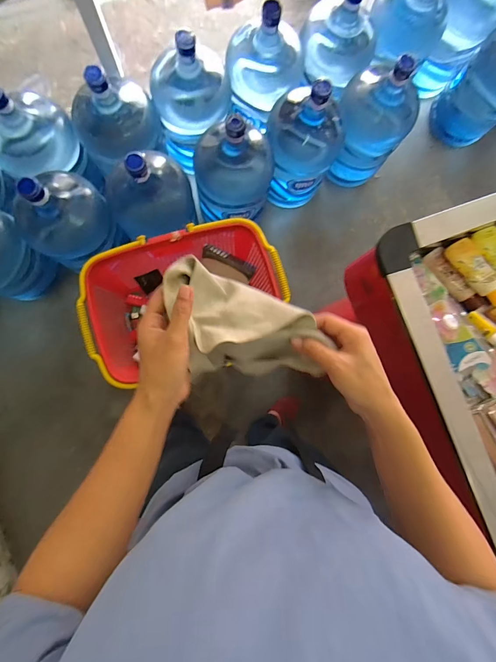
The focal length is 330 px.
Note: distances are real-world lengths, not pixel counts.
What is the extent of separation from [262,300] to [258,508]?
21.4 cm

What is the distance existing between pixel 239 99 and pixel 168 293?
3.759 ft

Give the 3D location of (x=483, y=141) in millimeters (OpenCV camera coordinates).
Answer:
(1107, -889, 1565)

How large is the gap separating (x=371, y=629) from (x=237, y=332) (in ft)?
0.864

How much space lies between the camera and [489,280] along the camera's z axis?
58.9 cm

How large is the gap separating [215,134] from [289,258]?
0.569 m

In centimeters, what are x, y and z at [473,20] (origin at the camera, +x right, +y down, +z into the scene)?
(85.5, -117.5, 126.3)

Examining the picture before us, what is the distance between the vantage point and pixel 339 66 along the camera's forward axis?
1.174 meters

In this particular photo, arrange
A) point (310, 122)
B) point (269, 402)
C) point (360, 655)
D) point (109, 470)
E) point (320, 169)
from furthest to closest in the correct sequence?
point (269, 402) > point (320, 169) > point (310, 122) > point (109, 470) > point (360, 655)

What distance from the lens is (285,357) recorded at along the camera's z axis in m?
0.406

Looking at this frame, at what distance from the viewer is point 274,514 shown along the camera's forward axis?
0.928ft

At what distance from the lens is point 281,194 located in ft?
4.354

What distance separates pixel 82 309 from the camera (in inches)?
27.27

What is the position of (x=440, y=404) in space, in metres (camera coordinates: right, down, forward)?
(0.283, 0.108, 0.490)

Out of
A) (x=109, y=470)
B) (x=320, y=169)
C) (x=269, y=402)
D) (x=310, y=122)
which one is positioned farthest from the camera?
(x=269, y=402)

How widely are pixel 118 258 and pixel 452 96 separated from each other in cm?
160.1

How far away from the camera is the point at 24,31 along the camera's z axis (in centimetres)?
145.1

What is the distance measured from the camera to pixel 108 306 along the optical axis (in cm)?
71.3

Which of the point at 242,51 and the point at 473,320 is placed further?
the point at 242,51

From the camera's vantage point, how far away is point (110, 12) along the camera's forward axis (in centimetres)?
152.8

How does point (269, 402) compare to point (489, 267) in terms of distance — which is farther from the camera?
point (269, 402)

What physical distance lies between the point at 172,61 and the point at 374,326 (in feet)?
3.549

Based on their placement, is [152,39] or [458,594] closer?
[458,594]
